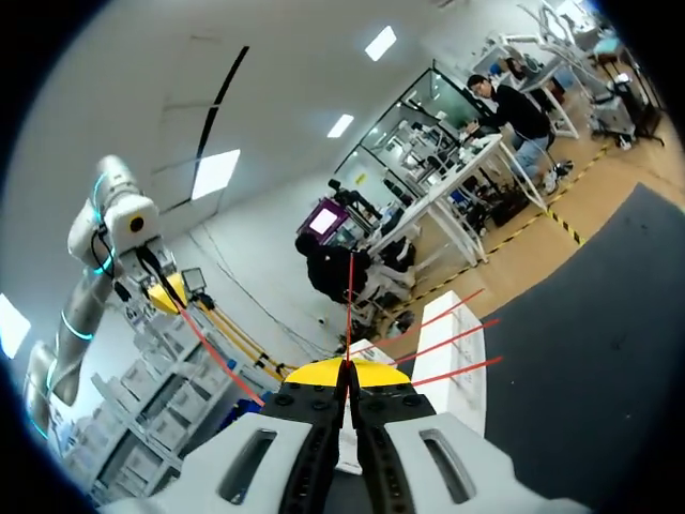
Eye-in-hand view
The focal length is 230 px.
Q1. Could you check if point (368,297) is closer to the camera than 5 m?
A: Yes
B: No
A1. A

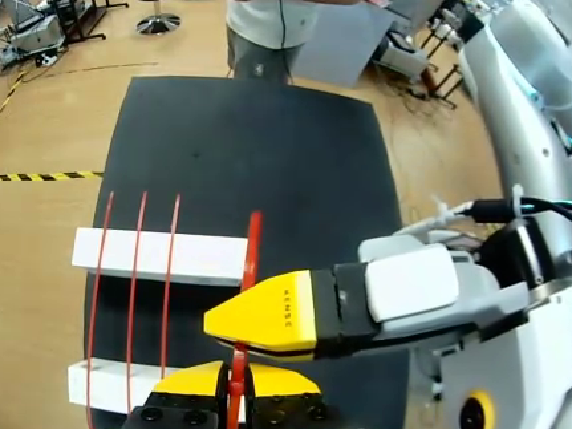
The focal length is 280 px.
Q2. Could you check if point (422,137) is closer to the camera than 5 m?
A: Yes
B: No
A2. A

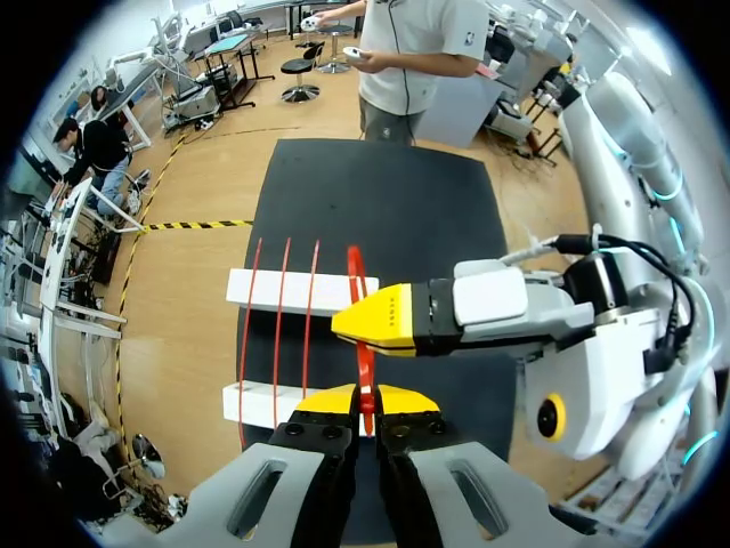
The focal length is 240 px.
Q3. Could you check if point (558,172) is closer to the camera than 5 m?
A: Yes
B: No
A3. A

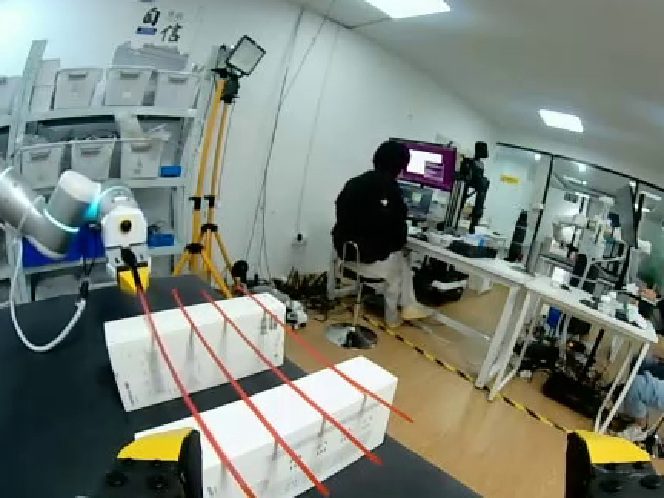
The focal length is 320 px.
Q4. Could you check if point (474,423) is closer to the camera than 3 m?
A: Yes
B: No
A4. A

